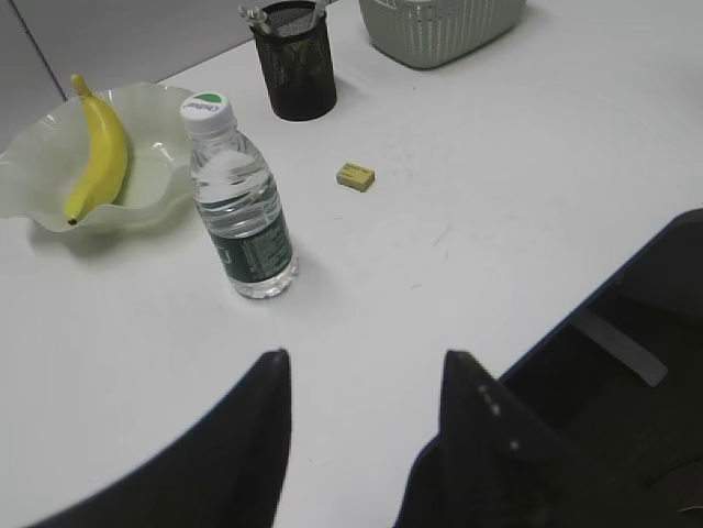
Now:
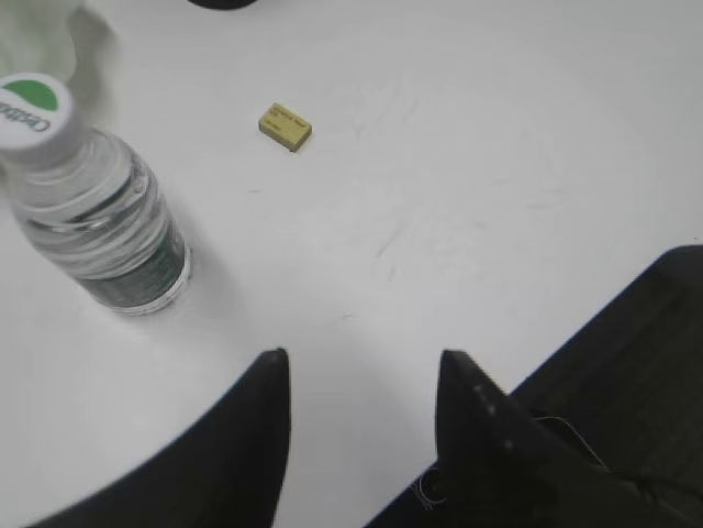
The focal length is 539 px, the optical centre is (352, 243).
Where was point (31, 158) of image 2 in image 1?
[208, 127]
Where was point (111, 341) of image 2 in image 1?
[245, 317]
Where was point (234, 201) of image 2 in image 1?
[324, 226]
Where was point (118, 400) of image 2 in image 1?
[251, 354]
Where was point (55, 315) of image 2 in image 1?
[206, 305]
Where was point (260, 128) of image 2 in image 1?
[338, 179]
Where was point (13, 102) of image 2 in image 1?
[199, 102]
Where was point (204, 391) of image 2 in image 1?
[312, 343]
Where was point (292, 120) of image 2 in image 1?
[360, 170]
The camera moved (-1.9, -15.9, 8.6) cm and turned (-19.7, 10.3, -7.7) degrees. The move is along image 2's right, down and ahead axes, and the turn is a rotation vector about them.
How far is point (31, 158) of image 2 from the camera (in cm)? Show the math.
Same point in image 1: (208, 127)
Lens distortion: small
With the camera's turn undone = (208, 127) rotated by (19.7, -10.3, 7.7) degrees = (99, -142)
Disparity in y = -142 - 158 = -300 px
Pixels from centre = -142 - 243 = -385 px
Depth = (focal length * move down - pixels from centre * move ahead) / disparity = (539 * (-15.9) - (-385) * 8.6) / (-300) = (-8570.1 - (-3311)) / (-300) = -5259.1 / (-300) = 17.5 cm
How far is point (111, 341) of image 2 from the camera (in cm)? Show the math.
Same point in image 1: (245, 317)
Lens distortion: small
With the camera's turn undone = (245, 317) rotated by (19.7, -10.3, 7.7) degrees = (139, 105)
Disparity in y = 105 - 341 = -236 px
Pixels from centre = 105 - 243 = -138 px
Depth = (focal length * move down - pixels from centre * move ahead) / disparity = (539 * (-15.9) - (-138) * 8.6) / (-236) = (-8570.1 - (-1186.8)) / (-236) = -7383.3 / (-236) = 31.3 cm
